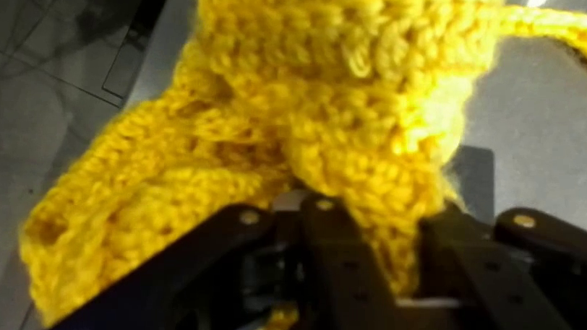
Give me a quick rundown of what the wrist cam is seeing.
A yellow knitted or crocheted item fills most of the view, with black gripper fingers at the bottom edge around part of it. It's over a plain grey surface, and a darker tiled floor shows at the left. The image is a bit blurry.

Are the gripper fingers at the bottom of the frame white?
No, the gripper fingers are black.

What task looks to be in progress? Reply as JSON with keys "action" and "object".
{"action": "grasping or handling", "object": "yellow knitted item"}

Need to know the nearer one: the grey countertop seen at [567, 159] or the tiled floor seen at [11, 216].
grey countertop

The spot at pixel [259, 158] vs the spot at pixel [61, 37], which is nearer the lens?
spot at pixel [259, 158]

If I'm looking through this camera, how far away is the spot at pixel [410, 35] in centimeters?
12.1

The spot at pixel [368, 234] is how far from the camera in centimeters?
12.6

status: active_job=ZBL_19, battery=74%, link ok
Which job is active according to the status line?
The active job is ZBL_19.

